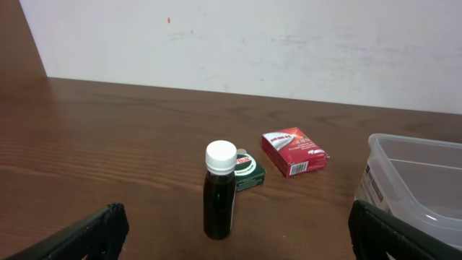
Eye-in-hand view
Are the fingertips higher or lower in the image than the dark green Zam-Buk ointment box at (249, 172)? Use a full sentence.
The fingertips are lower in the image.
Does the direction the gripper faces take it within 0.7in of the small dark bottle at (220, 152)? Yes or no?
No
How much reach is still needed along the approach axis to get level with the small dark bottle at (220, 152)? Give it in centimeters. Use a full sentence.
Depth-wise, along the approach, the small dark bottle at (220, 152) lies in front of the fingers by 11.3cm.
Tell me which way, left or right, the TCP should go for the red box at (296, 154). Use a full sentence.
The red box at (296, 154) is positioned to the gripper's right.
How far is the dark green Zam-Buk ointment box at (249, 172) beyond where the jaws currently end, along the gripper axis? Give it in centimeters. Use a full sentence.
Depth-wise, along the approach, the dark green Zam-Buk ointment box at (249, 172) lies in front of the fingers by 19.4cm.
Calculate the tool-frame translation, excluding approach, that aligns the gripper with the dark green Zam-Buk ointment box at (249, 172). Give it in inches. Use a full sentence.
Aligning the claw with the dark green Zam-Buk ointment box at (249, 172) in gripper coordinates takes 0.9in right and 4.8in down.
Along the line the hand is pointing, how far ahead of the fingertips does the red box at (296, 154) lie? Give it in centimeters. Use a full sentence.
Looking down the gripper's axis, the fingertips are behind the red box at (296, 154) by 23.0cm.
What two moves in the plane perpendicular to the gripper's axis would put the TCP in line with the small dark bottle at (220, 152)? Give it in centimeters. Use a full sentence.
The alignment correction needed for the small dark bottle at (220, 152) in the gripper's frame is 1.0cm left and 4.1cm down.
